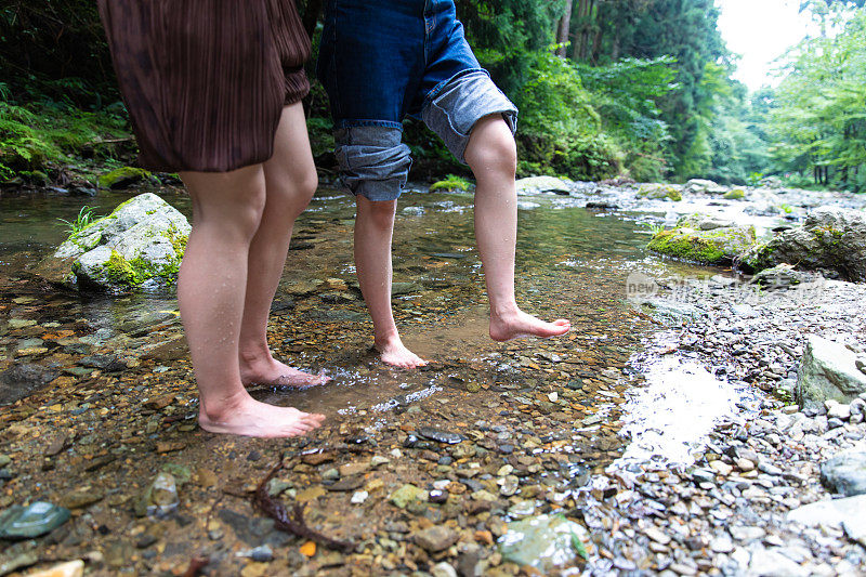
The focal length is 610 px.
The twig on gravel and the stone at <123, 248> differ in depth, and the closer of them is the twig on gravel.
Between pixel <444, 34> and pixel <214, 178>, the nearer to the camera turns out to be pixel <214, 178>.
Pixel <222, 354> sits 37.4 inches from the camera.
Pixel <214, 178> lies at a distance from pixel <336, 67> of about 17.0 inches.
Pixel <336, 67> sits 46.9 inches from the camera.
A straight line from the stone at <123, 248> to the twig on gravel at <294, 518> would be 60.7 inches long.
